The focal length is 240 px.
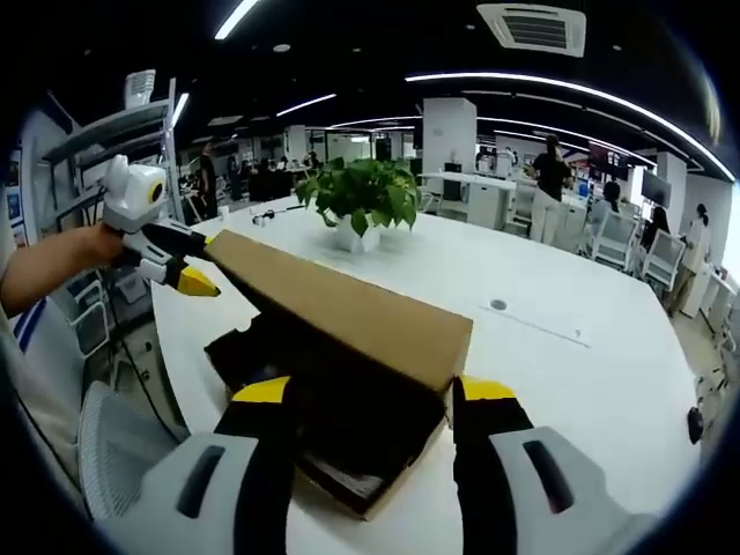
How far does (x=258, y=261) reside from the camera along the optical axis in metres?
0.191

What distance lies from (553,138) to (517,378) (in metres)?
2.768

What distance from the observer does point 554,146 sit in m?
1.772

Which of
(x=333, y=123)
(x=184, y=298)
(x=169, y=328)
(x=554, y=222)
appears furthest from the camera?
(x=333, y=123)

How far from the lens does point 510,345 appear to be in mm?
387

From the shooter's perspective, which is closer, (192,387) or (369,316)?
(369,316)

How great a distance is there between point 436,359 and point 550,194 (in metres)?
2.817

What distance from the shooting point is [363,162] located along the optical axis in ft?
2.015

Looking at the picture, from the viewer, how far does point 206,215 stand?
4.235 m

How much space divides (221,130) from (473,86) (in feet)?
20.333

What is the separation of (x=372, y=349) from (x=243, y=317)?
464 millimetres

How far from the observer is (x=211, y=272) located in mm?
672

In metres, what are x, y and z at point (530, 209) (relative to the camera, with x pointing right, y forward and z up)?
(1.940, 2.455, 0.777)

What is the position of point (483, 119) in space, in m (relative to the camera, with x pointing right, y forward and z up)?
(2.961, 4.990, 4.050)

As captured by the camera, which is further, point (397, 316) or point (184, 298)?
point (184, 298)

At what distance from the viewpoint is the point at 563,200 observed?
207.5 cm

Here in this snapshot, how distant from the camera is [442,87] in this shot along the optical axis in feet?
13.107

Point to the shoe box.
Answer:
(347,461)
